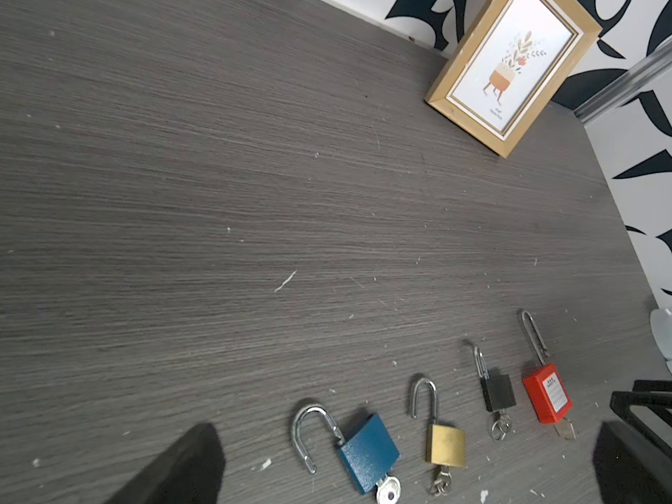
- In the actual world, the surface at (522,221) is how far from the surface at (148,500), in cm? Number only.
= 51.9
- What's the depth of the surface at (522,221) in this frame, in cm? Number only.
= 50.4
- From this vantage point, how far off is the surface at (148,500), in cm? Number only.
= 8.6
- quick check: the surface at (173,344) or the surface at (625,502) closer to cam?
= surface at (625,502)
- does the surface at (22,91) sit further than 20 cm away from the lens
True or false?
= true
